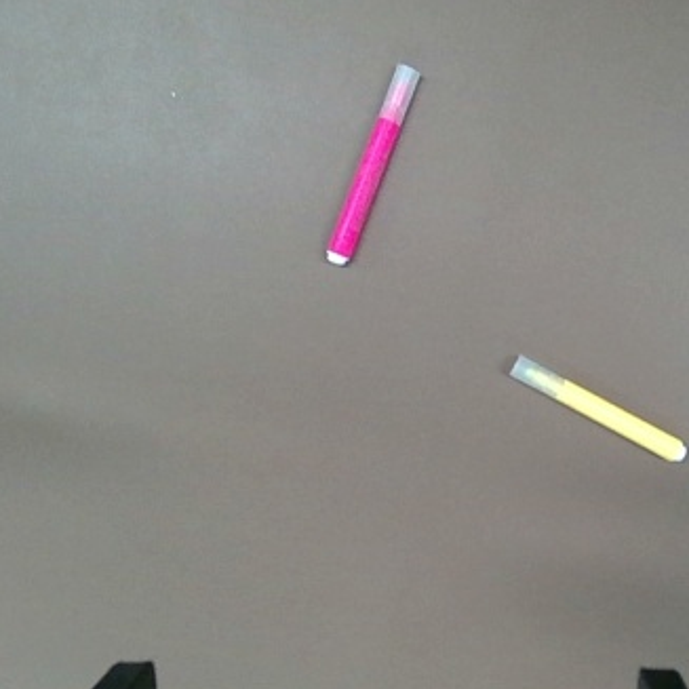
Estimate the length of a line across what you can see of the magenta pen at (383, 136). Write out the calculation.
Physical span ≈ 13.6 cm
Edge pixels: (335, 264), (410, 67)
Apparent span = √((410 − 335)² + (264 − 67)²) = 211 px
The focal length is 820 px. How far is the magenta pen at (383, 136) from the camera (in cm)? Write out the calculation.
Depth = focal length × physical span ÷ apparent span = 820 × 13.6 ÷ 211 = 52.9 cm
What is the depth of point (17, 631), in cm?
59.6
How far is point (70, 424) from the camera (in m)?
0.570
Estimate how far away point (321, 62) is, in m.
0.529
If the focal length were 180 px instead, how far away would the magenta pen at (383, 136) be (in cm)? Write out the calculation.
Depth = focal length × physical span ÷ apparent span = 180 × 13.6 ÷ 211 = 11.6 cm
